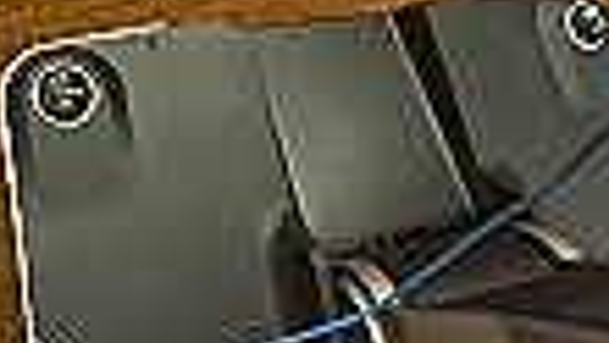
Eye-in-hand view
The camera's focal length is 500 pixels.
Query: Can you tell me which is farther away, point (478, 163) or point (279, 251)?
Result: Looks like point (478, 163).
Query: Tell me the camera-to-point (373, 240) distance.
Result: Maybe 485mm.
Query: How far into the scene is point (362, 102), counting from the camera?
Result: It's about 521mm away.
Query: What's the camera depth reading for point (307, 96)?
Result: 501mm from the camera.
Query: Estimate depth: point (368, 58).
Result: 534mm, roughly.
